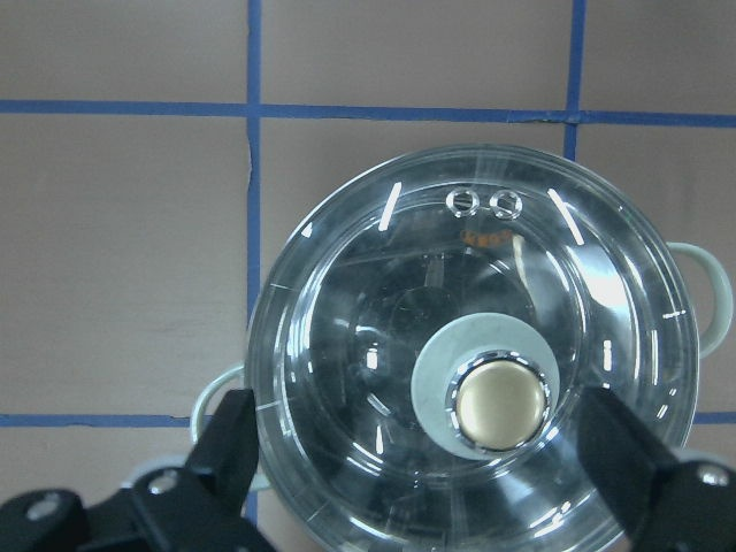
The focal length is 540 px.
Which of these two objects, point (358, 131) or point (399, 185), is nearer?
point (399, 185)

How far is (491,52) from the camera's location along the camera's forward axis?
1.339ft

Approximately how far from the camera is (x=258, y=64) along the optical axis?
40.3 cm

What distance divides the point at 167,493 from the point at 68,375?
1.235ft

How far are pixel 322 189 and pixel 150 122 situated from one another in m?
0.138

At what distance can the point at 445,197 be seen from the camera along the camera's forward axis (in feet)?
0.966

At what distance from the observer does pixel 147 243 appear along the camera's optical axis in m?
0.409

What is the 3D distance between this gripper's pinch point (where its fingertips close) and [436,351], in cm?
8.7

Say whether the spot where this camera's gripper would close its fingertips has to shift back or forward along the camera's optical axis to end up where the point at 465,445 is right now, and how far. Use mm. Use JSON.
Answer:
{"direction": "forward", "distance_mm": 74}

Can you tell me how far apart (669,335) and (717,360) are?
186mm

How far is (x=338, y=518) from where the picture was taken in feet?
0.953

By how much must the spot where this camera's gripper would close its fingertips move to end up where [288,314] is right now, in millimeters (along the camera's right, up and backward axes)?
(-59, 17, -127)

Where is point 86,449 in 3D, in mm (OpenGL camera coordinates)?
(-226, -136, -416)

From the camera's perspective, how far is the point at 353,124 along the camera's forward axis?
408 millimetres

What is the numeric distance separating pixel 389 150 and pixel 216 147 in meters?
0.130

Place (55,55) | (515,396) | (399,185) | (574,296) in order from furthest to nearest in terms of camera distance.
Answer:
(55,55), (574,296), (399,185), (515,396)

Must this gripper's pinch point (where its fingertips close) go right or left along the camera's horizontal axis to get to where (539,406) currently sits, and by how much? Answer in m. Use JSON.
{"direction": "right", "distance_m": 0.056}

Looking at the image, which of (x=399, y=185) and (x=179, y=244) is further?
(x=179, y=244)

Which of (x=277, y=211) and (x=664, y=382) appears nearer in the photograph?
(x=664, y=382)

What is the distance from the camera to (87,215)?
1.331ft

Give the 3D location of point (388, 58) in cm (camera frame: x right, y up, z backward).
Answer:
(0.8, 16.3, -40.6)

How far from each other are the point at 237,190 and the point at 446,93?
175 millimetres

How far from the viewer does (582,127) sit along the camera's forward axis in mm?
415

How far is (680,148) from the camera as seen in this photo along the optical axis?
41.9 cm

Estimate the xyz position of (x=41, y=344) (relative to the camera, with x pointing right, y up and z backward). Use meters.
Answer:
(-0.256, -0.054, -0.410)

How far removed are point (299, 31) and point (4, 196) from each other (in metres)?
0.254

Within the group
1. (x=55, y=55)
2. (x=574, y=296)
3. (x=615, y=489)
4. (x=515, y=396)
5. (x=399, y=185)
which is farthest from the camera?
(x=55, y=55)
